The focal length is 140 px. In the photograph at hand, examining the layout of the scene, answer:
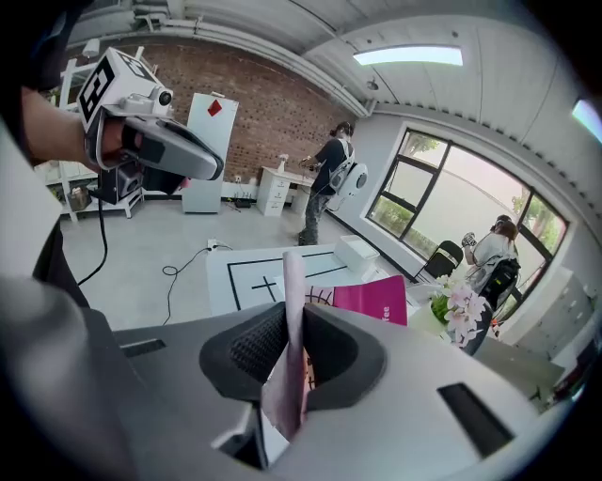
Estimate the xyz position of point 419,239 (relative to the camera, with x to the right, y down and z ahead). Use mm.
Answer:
(2307, 98, 2191)

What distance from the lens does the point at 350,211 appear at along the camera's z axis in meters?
3.183

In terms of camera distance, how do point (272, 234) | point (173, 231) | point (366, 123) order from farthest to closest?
point (366, 123), point (272, 234), point (173, 231)

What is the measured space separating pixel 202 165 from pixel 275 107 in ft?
8.937

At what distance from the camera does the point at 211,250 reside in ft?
4.225

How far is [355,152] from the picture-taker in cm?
293.4

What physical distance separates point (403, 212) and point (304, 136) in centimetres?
247.4

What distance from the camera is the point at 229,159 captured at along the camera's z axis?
2.048 m

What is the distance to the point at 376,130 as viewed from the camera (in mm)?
2441

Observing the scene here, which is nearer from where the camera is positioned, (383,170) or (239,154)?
(239,154)

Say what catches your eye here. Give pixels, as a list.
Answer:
- wrapper (372, 299)

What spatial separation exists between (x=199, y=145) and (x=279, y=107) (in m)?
2.725

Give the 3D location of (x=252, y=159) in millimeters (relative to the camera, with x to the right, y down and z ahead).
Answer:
(-779, -1304, 2260)

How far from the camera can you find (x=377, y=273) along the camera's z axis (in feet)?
1.609

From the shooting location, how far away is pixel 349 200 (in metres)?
3.187

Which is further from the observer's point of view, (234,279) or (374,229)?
(374,229)

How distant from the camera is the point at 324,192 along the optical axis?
151.0cm

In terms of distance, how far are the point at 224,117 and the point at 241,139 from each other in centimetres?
73.5
